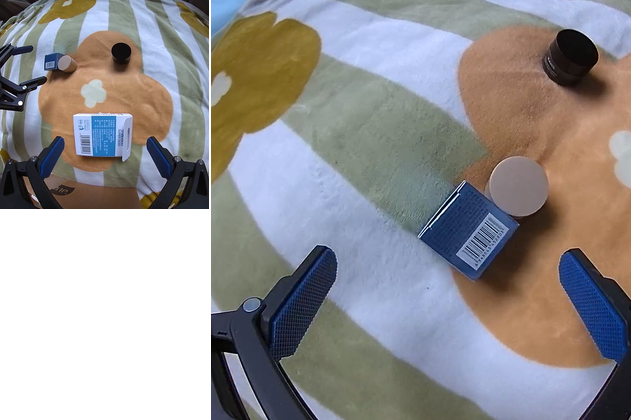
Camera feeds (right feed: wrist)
Q1. Judging by the image, how wide do you think the beige round container at <519, 187> is?
A1. It measures about 33 millimetres.

Q2. I need the width of the small blue box at <469, 232>.
A2. It's about 37 millimetres across.

